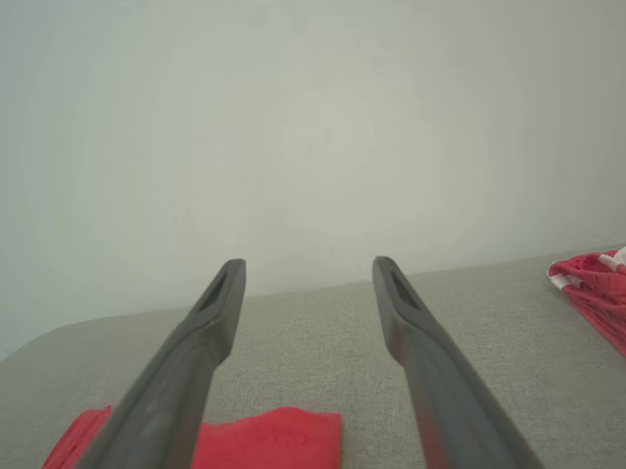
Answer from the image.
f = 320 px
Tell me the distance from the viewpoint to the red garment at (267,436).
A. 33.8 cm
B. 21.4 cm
B
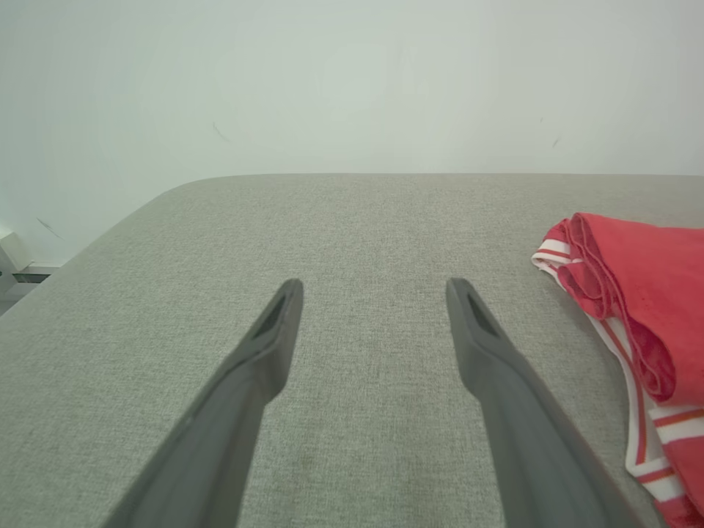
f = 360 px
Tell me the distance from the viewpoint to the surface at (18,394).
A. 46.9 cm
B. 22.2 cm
B
